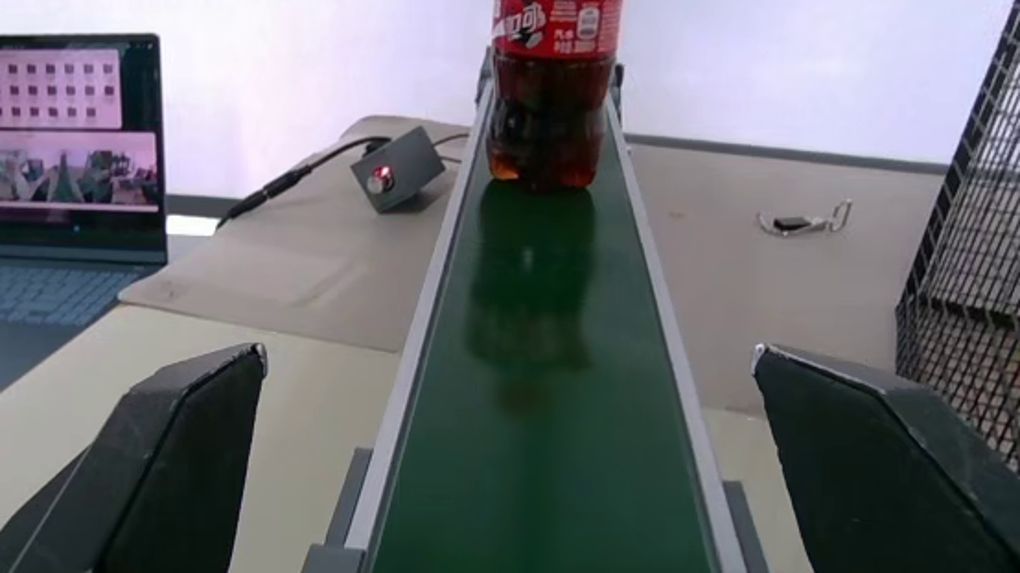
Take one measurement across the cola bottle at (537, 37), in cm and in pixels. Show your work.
Physical span ≈ 5.7 cm
Endpoints: (493, 34), (618, 45)
Span in the image = √((618 - 493)² + (45 - 34)²) = 125 px
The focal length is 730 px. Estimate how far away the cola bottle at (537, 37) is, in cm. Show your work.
Distance from the camera = focal length × physical span / span in the image = 730 × 5.7 / 125 = 33.3 cm
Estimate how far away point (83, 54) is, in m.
0.724
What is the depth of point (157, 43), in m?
0.719
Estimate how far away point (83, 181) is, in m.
0.750
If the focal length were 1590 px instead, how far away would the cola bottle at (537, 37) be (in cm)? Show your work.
Distance from the camera = focal length × physical span / span in the image = 1590 × 5.7 / 125 = 72.5 cm
